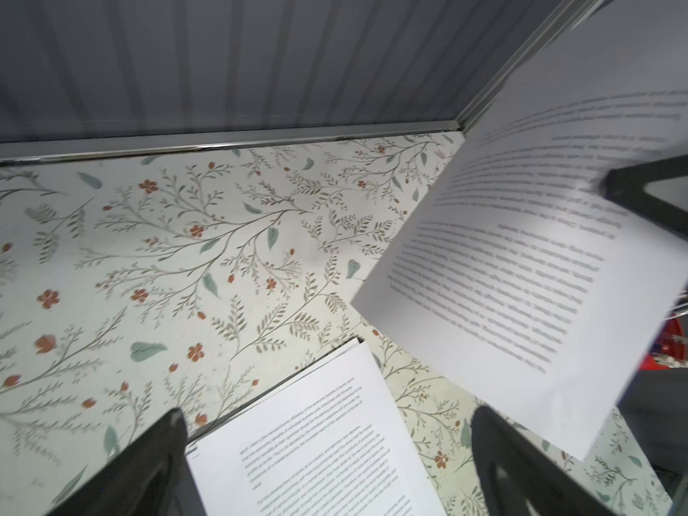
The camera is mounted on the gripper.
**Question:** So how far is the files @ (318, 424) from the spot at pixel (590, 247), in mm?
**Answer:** 285 millimeters

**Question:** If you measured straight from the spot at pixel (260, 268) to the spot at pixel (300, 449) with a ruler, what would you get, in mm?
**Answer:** 193 millimeters

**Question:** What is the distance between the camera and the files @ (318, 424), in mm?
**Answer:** 319 millimeters

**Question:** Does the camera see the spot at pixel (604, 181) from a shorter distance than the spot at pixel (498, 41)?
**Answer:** Yep

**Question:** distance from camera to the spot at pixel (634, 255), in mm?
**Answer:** 168 millimeters

